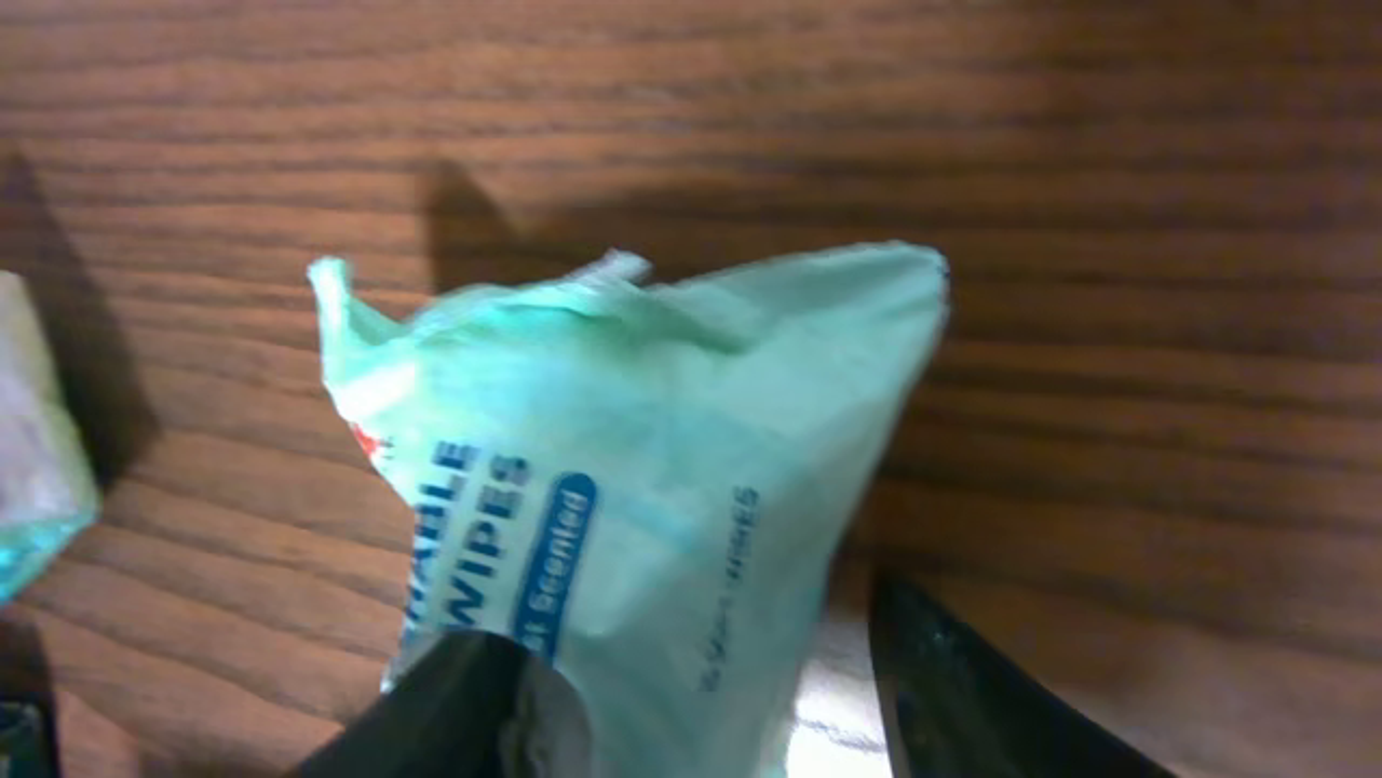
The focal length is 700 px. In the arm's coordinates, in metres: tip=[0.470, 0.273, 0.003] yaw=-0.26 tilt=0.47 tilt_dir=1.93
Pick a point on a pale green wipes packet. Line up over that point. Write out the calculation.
Pale green wipes packet: at (646, 476)
Spot straight below the gripper: (683, 643)
Error right in the image ≈ 0.001 m
Error up in the image ≈ 0.026 m
Image right, in the arm's axes = (cos(yaw), sin(yaw)) = (cos(-0.26), sin(-0.26)) = (0.966, -0.257)
Image up, in the arm's axes = (-sin(yaw), cos(yaw)) = (0.257, 0.966)
Move = error right × image right + error up × image up = 0.001 × (0.966, -0.257) + 0.026 × (0.257, 0.966) = (0.008, 0.025) m
Goal = tip + move = (0.470, 0.273) + (0.008, 0.025) = (0.478, 0.298) m
Distance to move = √(0.008² + 0.025²) = 0.026 m
Already lined up (within 0.02 m)? 0.026 ≥ 0.02, so no
